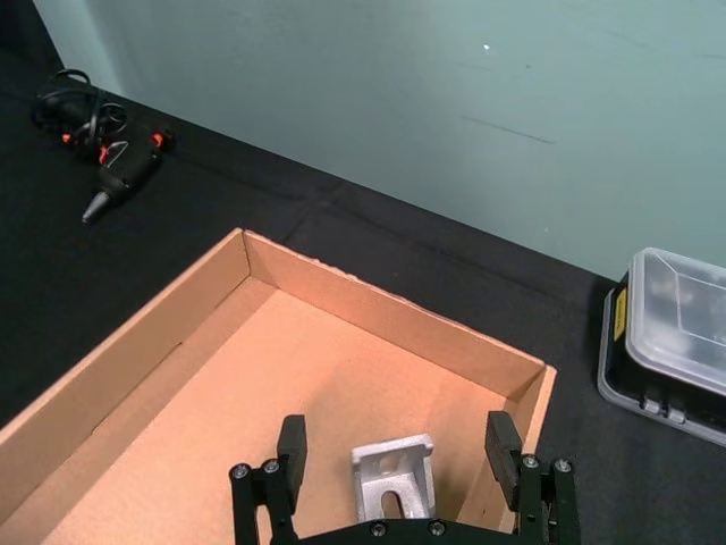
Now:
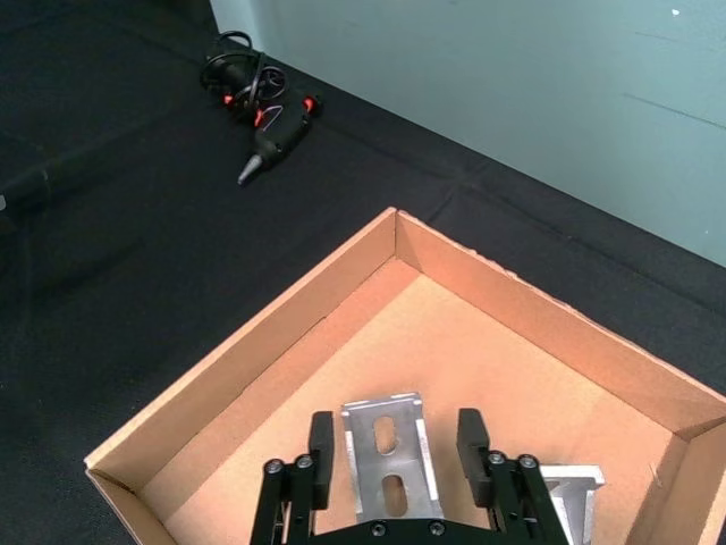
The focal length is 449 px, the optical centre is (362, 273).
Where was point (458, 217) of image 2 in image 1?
[312, 233]
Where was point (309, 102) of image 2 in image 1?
[158, 137]
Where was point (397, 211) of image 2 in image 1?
[243, 231]
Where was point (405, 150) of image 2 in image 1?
[259, 176]
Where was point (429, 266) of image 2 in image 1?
[282, 280]
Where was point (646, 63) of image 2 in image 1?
[471, 90]
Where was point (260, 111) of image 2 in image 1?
[104, 148]
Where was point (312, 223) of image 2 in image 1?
[166, 253]
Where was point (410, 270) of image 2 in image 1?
[266, 288]
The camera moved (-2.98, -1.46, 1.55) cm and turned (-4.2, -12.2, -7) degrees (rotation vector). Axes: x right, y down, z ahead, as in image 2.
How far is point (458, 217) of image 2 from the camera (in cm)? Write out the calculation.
Match in image 1: (312, 233)
Lens distortion: small
Without the rotation = (312, 233) rotated by (4.2, 12.2, 7) degrees = (415, 200)
Disparity in x = 415 - 458 = -43 px
Pixels from centre = 415 - 362 = 53 px
Depth = (focal length * move right - pixels from centre * move ahead) / disparity = (449 * (-2.98) - 53 * 1.55) / (-43) = (-1338.02 - 82.15) / (-43) = -1420.17 / (-43) = 33.0 cm
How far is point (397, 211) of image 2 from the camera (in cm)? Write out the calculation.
Match in image 1: (243, 231)
Lens distortion: small
Without the rotation = (243, 231) rotated by (4.2, 12.2, 7) degrees = (348, 191)
Disparity in x = 348 - 397 = -49 px
Pixels from centre = 348 - 362 = -14 px
Depth = (focal length * move right - pixels from centre * move ahead) / disparity = (449 * (-2.98) - (-14) * 1.55) / (-49) = (-1338.02 - (-21.7)) / (-49) = -1316.32 / (-49) = 26.9 cm
